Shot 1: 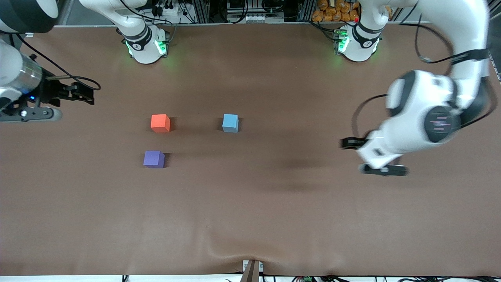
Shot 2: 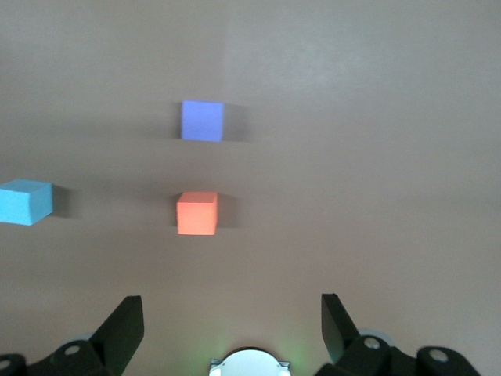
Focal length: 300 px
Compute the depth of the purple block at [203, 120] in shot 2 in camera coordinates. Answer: 0.473 m.
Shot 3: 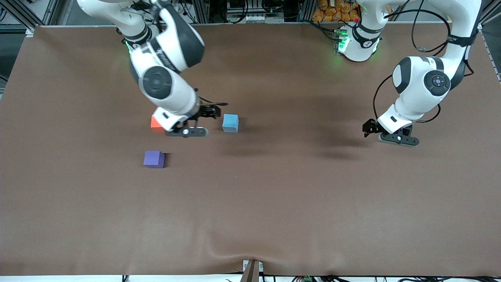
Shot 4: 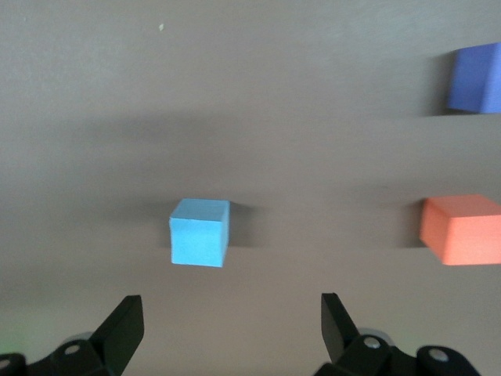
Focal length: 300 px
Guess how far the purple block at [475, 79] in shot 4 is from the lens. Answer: 0.288 m.
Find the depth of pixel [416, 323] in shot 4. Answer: 0.445 m.
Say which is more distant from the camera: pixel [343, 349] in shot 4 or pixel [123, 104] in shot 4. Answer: Pixel [123, 104] in shot 4.
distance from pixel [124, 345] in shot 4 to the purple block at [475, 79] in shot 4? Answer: 0.356 m.
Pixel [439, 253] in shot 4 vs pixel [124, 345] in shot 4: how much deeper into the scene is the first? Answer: 0.216 m.
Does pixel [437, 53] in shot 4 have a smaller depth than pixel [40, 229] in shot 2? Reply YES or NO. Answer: YES.
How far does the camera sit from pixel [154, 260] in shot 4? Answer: 0.427 m.
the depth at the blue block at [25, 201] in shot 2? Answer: 0.505 m.
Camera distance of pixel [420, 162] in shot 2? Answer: 0.567 m.
